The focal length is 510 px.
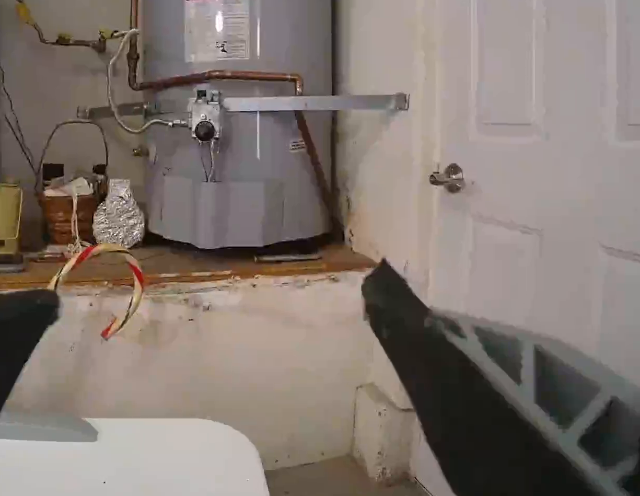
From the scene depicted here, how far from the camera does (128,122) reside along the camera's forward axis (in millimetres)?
1714

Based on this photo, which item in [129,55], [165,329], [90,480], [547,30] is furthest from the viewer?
[129,55]

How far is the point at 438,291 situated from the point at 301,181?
0.476 meters

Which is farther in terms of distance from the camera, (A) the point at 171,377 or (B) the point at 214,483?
(A) the point at 171,377

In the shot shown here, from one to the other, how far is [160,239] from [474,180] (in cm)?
94.2

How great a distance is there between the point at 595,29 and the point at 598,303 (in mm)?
475

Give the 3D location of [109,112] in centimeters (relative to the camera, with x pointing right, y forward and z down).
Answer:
(-74.3, 170.0, -47.8)

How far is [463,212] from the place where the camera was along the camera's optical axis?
1253mm

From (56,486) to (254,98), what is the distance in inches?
45.86

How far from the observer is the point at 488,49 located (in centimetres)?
111.1

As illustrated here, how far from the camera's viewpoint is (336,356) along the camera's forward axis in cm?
151.9

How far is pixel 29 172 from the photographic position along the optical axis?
166.9 cm

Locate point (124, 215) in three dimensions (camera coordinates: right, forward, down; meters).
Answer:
(-0.585, 1.492, -0.086)

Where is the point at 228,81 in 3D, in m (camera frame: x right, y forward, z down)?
(-0.236, 1.333, -0.448)

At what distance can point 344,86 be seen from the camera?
1618 mm

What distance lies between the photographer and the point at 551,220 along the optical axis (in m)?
1.024

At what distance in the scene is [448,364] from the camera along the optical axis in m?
0.093

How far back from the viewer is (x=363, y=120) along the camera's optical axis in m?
1.552

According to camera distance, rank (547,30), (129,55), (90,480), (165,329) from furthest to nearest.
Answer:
(129,55) > (165,329) > (547,30) > (90,480)

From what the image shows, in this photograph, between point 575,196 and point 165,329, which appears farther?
point 165,329

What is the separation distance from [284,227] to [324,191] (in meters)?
0.188

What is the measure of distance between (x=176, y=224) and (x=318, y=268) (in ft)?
1.370
